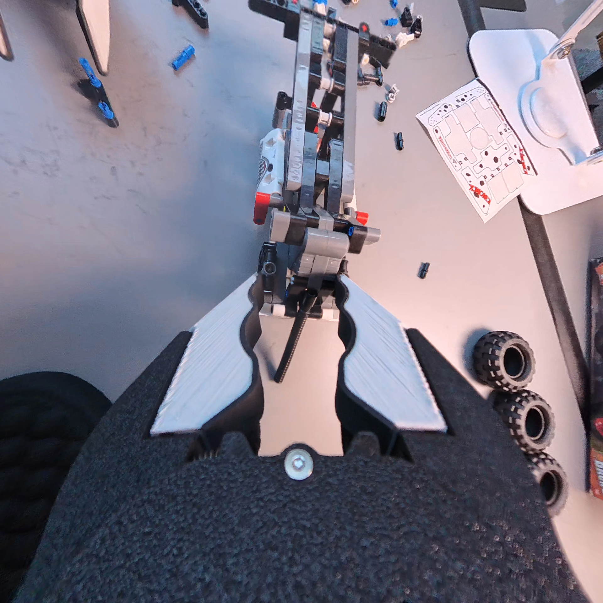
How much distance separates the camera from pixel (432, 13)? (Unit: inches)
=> 11.1 in, roughly.
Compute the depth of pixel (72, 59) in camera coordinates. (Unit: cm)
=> Around 18.4 cm.
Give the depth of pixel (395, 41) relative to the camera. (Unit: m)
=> Pixel (395, 41) sits about 0.264 m away.
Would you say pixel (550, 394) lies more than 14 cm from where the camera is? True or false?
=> true
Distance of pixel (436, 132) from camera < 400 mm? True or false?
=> true
